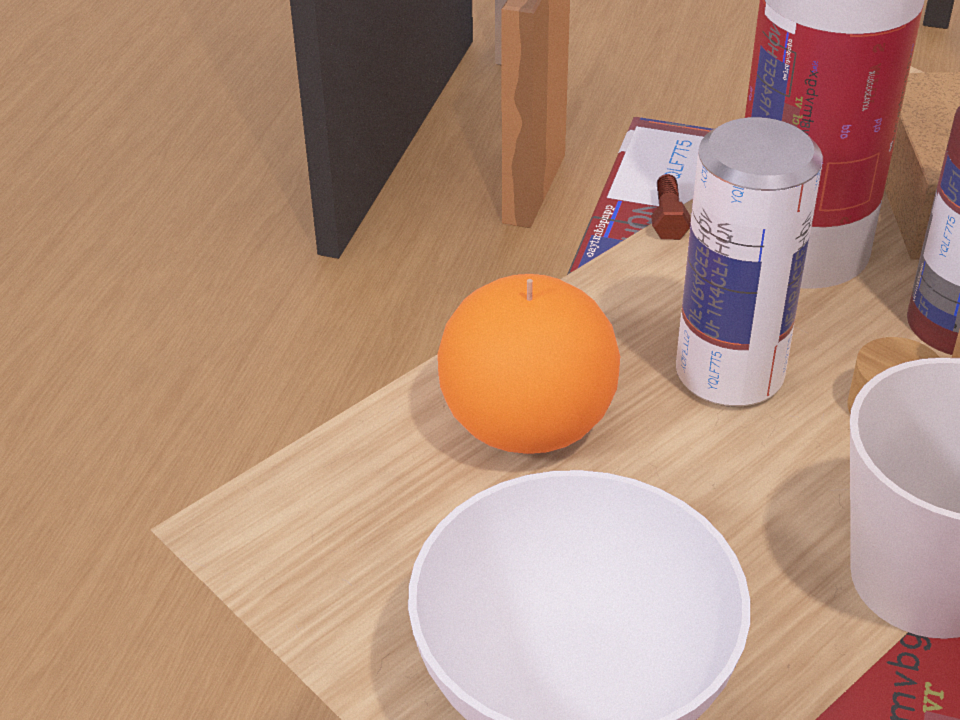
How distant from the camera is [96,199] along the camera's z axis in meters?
2.345

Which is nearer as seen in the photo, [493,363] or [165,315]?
[493,363]

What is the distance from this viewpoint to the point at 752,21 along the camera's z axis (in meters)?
2.751

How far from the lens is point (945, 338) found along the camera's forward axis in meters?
0.720

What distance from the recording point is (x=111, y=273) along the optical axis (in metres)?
2.201

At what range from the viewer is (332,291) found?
2.163 m

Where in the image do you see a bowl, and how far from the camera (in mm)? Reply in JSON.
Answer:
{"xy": [578, 602], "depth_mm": 604}

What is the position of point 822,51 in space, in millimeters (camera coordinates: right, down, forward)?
(159, -143, 674)

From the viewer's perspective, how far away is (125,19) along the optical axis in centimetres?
278.5

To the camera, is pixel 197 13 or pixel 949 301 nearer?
pixel 949 301

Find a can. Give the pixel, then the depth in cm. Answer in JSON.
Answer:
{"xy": [746, 259], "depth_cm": 63.4}

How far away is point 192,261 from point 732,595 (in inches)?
69.48

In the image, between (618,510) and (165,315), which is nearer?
(618,510)

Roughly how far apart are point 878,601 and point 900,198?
11.14 inches

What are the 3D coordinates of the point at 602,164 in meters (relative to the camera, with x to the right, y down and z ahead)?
(0.203, -0.323, 2.402)

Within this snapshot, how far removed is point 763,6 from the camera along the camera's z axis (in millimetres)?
692

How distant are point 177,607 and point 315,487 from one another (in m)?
1.124

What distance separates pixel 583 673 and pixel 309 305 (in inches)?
63.00

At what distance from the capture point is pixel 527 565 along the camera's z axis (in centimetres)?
60.4
